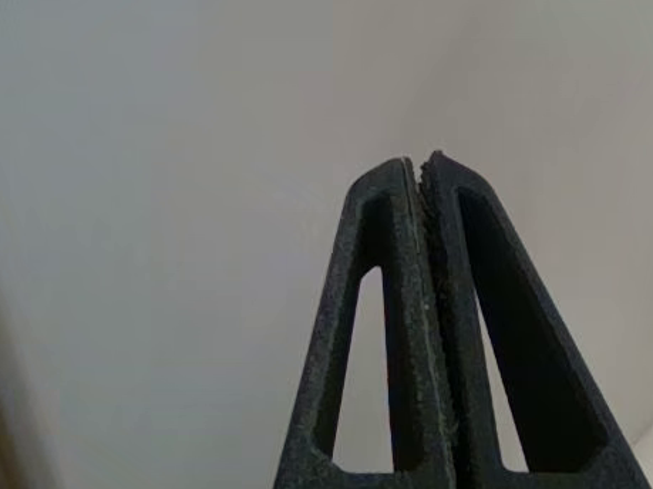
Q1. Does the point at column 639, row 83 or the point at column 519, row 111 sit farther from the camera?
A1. Between the point at column 639, row 83 and the point at column 519, row 111, the greater distance from the camera belongs to the point at column 639, row 83.

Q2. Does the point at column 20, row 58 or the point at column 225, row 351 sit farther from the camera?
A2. Between the point at column 20, row 58 and the point at column 225, row 351, the greater distance from the camera belongs to the point at column 225, row 351.

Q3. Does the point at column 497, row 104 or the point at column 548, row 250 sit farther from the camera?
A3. Between the point at column 497, row 104 and the point at column 548, row 250, the greater distance from the camera belongs to the point at column 548, row 250.

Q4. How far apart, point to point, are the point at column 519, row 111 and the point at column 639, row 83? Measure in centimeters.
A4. The straight-line distance between the point at column 519, row 111 and the point at column 639, row 83 is 14.1 centimeters.

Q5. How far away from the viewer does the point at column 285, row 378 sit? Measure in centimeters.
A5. The distance from the camera to the point at column 285, row 378 comes out to 51.2 centimeters.

